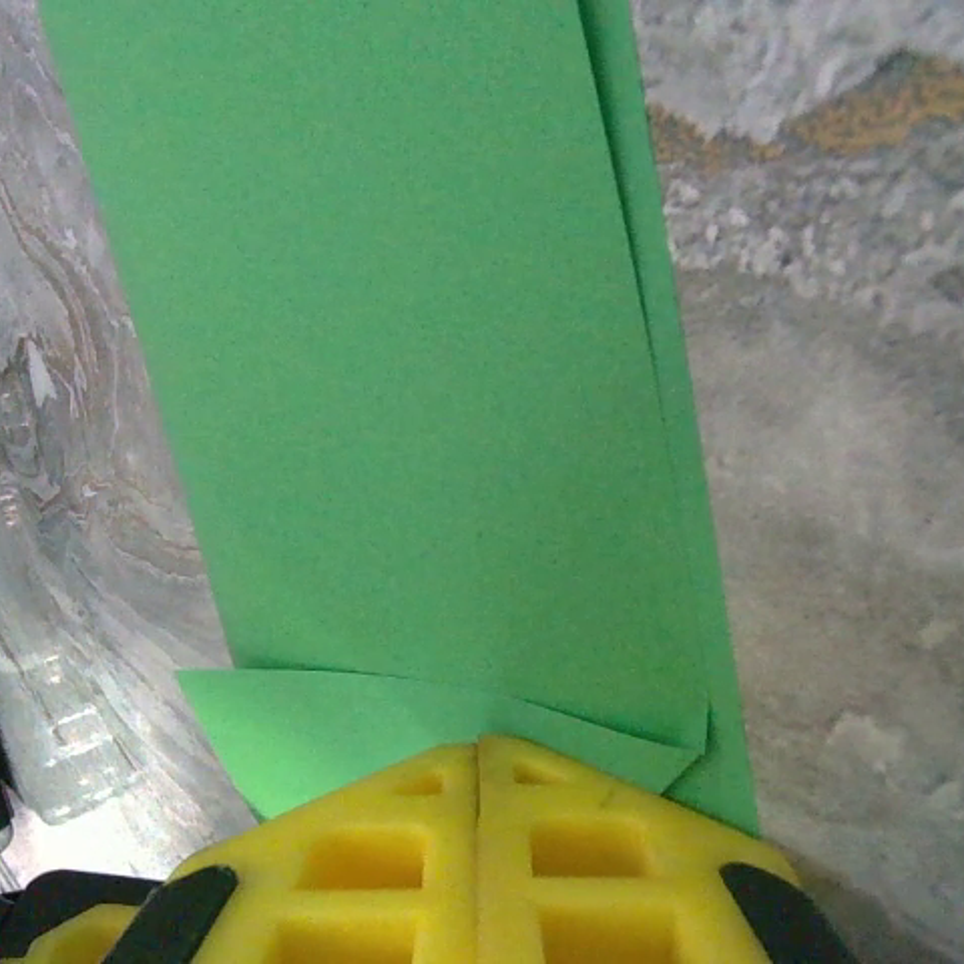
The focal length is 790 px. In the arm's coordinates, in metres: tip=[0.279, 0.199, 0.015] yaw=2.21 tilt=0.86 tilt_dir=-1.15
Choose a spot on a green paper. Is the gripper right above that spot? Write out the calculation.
Green paper: pixel (372, 721)
Where the gripper would land: (497, 769)
Error right in the image ≈ -0.025 m
Error up in the image ≈ -0.005 m (as if seen from straight overhead; perspective puts the point's pixel above the landing spot)
Image right, in the arm's axes = (cos(yaw), sin(yaw)) = (cos(2.21), sin(2.21)) = (-0.597, 0.803)
Image up, in the arm's axes = (-sin(yaw), cos(yaw)) = (-0.803, -0.597)
Move = error right × image right + error up × image up = -0.025 × (-0.597, 0.803) + (-0.005) × (-0.803, -0.597) = (0.019, -0.017) m
Target = tip + move = (0.279, 0.199) + (0.019, -0.017) = (0.298, 0.182) m
Distance to move = √(0.019² + (-0.017)²) = 0.025 m
Lined up (within 0.02 m)? 0.025 ≥ 0.02, so no
